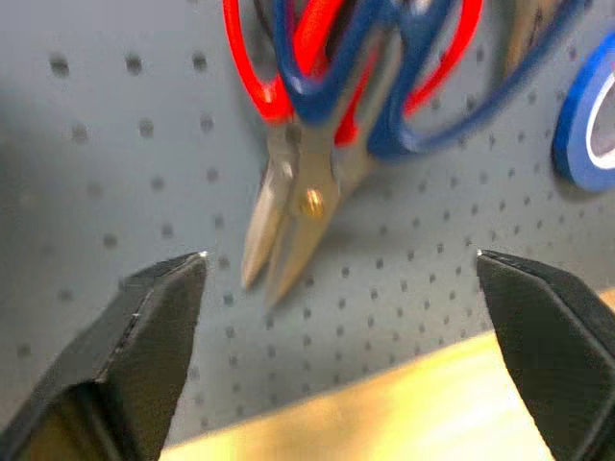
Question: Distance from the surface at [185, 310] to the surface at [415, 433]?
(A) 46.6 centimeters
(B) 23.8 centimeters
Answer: B

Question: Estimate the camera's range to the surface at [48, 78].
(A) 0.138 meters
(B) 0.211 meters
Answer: A

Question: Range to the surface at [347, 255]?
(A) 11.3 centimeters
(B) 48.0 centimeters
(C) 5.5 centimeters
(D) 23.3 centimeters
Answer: D

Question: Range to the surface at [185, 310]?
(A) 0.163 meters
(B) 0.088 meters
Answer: B

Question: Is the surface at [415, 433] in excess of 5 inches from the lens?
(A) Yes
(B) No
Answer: A

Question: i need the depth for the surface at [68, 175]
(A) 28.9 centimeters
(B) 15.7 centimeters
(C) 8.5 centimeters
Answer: B

